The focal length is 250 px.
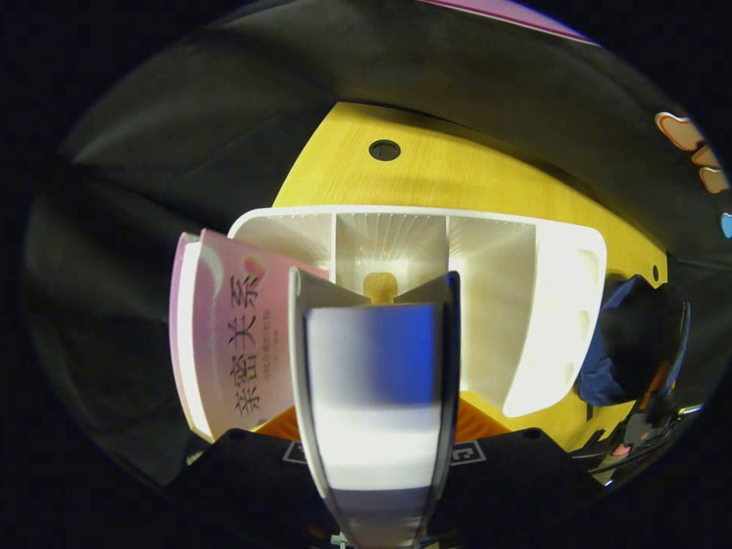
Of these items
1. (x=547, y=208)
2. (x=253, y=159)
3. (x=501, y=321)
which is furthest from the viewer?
(x=253, y=159)

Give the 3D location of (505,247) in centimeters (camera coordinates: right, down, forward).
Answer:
(14.9, -3.4, 23.0)

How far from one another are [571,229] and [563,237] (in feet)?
0.052

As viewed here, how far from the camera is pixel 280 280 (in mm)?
186

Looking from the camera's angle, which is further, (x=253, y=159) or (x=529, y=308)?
(x=253, y=159)

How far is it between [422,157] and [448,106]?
121mm

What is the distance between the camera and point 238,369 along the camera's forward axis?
138mm

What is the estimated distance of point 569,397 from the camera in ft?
1.061

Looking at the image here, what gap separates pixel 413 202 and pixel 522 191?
228 mm

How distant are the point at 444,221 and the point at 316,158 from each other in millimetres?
308

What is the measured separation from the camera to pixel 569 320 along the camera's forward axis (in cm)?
17.7

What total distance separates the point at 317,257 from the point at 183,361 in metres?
0.213

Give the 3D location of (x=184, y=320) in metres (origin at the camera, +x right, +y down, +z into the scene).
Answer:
(-0.104, 0.029, 0.109)

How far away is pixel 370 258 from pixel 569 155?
1.307 feet

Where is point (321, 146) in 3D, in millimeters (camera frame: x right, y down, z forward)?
(-84, -259, 378)

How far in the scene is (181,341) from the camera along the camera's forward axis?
0.107 meters

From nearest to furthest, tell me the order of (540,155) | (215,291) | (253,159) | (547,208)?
1. (215,291)
2. (540,155)
3. (547,208)
4. (253,159)

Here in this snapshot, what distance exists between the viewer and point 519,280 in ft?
0.662

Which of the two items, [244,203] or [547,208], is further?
[244,203]

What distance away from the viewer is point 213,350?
0.393ft

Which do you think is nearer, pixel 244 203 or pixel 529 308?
pixel 529 308

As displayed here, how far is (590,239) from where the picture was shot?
171 millimetres

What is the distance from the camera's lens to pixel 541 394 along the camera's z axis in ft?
0.616
